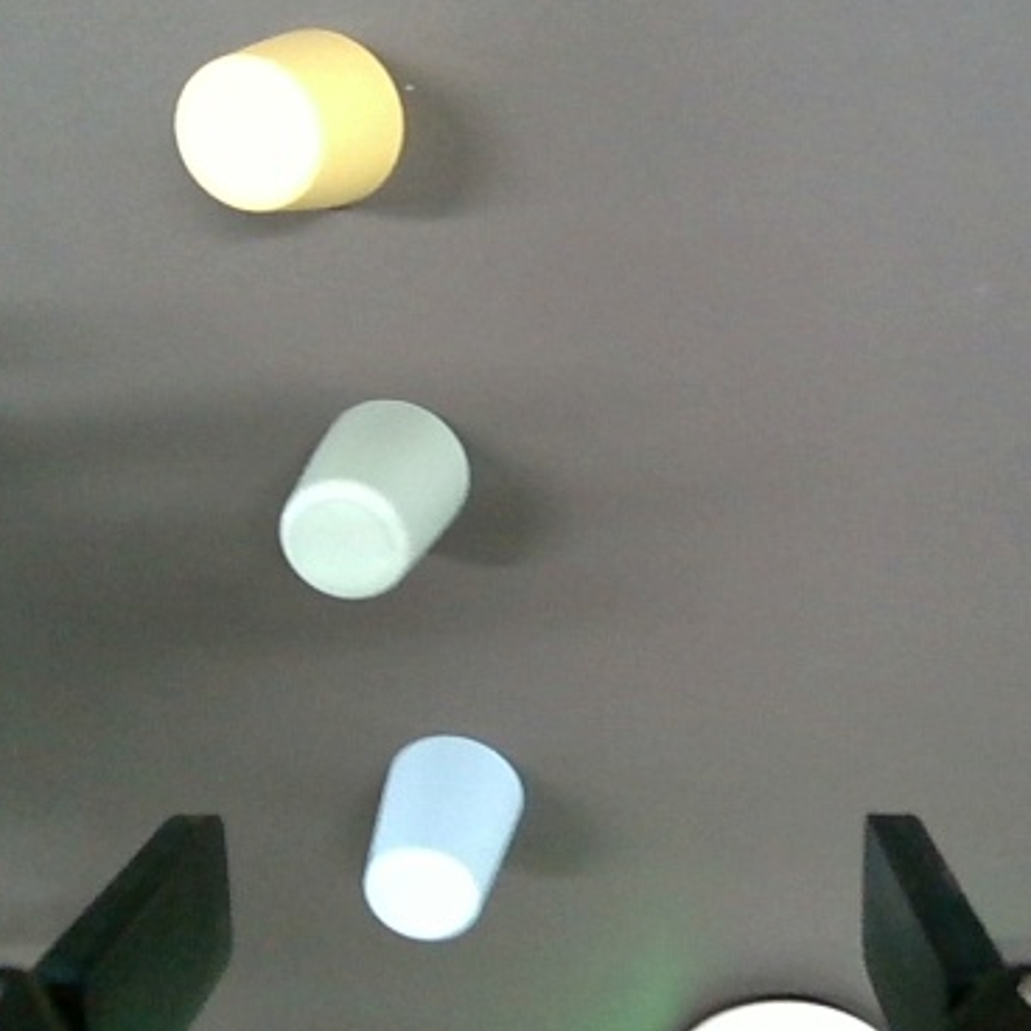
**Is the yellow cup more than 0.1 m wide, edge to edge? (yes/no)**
No.

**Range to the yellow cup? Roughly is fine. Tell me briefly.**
Its depth is about 0.40 m.

